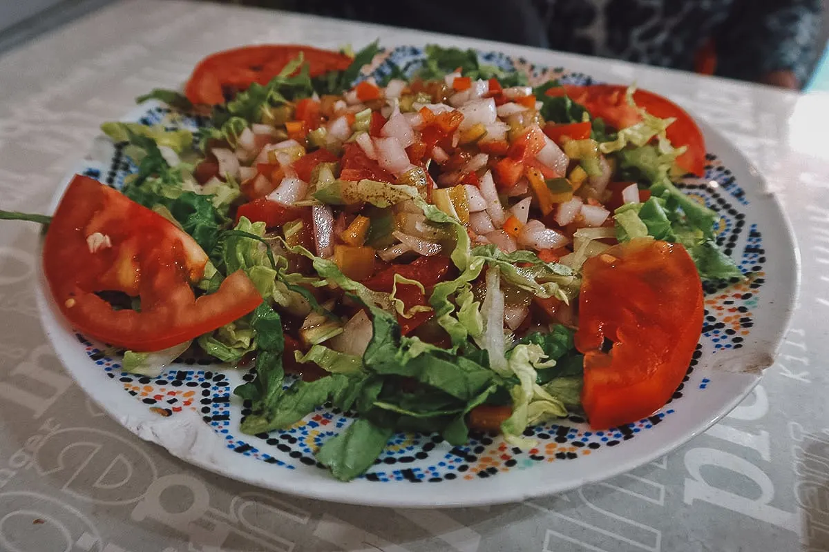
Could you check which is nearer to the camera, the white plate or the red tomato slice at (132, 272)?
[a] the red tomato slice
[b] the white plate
b
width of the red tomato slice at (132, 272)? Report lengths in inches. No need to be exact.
2 in
